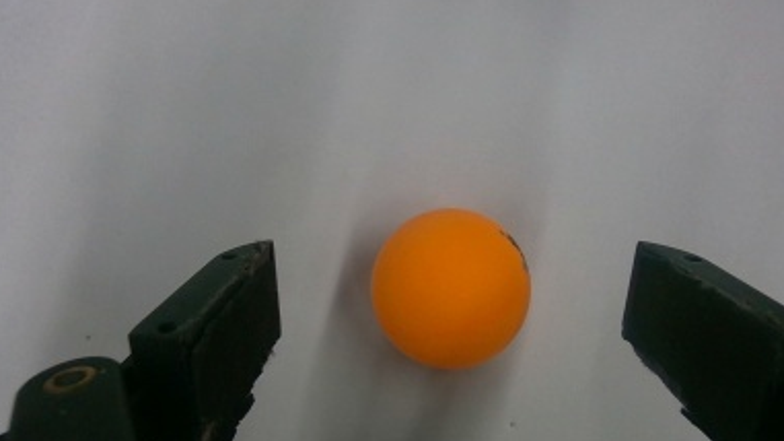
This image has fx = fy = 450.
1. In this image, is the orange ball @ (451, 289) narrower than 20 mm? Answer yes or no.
no
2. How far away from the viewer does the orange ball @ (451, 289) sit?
approx. 0.101 m
